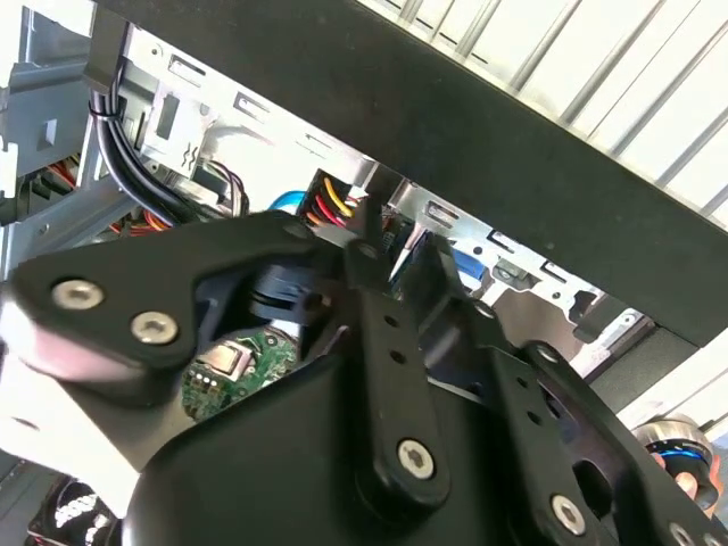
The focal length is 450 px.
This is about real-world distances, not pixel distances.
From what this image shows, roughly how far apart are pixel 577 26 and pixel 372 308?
10.02 inches

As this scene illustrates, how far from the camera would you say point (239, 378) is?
16.23 inches

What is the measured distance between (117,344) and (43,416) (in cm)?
1.9

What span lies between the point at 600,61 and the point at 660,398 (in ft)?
0.940

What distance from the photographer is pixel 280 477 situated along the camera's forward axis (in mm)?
62

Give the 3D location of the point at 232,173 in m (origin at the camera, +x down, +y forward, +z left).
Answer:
(-0.062, 0.287, 0.083)

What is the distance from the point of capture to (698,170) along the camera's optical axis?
29.2cm

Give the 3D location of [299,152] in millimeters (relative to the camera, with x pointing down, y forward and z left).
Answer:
(-37, 143, 20)

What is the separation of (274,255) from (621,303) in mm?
124

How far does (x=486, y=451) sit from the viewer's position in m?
0.083

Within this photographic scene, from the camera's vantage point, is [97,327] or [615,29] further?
[615,29]

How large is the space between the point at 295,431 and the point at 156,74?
12.1 cm

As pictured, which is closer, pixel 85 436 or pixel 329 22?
pixel 85 436

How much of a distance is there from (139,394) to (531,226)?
0.390 ft

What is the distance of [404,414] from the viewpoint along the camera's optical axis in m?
0.072

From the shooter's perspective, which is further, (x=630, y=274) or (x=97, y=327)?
(x=630, y=274)

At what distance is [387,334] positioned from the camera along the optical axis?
0.290 feet

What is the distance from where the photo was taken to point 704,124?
281mm

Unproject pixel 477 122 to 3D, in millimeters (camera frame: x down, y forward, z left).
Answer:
(-43, 129, -33)

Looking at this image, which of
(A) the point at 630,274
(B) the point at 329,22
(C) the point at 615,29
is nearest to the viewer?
(B) the point at 329,22

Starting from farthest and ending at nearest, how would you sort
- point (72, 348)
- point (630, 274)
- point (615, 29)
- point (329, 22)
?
point (615, 29) > point (630, 274) > point (329, 22) > point (72, 348)

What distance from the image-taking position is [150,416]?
0.223 ft

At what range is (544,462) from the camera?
0.075m
